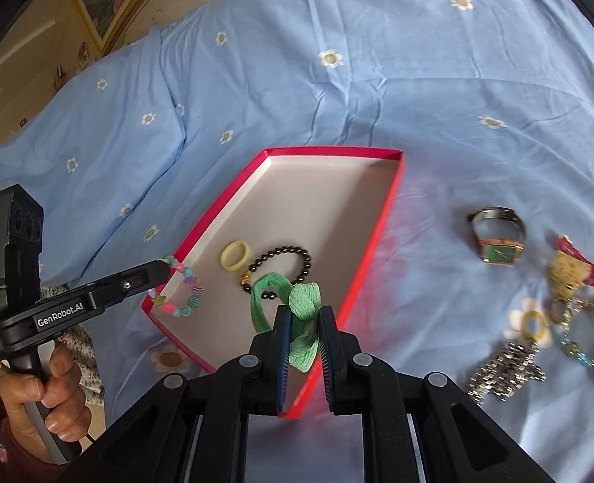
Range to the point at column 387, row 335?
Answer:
15.9 centimetres
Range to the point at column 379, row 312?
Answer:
17.5 centimetres
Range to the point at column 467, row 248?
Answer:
17.9 centimetres
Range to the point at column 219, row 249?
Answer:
29.4 centimetres
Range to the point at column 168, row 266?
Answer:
17.6 centimetres
